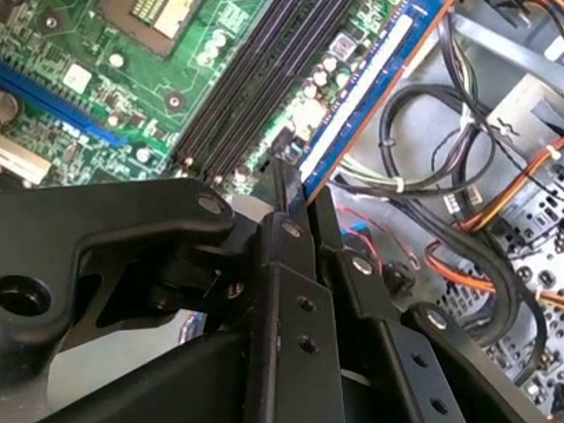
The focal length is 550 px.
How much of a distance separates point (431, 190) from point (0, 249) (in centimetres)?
25.3

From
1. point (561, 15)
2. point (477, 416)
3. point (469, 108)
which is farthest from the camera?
point (561, 15)

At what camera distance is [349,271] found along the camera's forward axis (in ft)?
0.393

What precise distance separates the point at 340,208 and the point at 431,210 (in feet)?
0.189

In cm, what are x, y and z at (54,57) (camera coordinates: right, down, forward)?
(-12.4, -8.4, 29.5)

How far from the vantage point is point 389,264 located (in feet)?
1.193

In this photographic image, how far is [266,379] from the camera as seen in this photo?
71 mm

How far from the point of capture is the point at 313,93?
300 millimetres

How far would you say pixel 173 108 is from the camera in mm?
312

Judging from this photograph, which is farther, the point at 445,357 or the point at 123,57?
the point at 123,57

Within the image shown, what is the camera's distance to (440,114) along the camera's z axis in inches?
13.22

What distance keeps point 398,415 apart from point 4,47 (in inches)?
11.57

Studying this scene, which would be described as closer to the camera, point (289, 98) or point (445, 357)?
point (445, 357)

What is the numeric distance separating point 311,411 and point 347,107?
97 mm

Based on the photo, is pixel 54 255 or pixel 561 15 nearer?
pixel 54 255

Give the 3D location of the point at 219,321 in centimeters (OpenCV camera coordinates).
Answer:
(-1.3, 2.2, 10.8)

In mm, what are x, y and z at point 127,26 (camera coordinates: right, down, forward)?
(-82, -98, 288)

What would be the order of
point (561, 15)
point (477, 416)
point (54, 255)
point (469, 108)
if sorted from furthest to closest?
point (561, 15)
point (469, 108)
point (477, 416)
point (54, 255)

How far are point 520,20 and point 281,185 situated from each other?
22.7 cm

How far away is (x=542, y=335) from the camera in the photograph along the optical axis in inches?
10.34

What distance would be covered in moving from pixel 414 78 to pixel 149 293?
261 mm

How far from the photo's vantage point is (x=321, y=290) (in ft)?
0.324

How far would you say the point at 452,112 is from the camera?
33.5cm
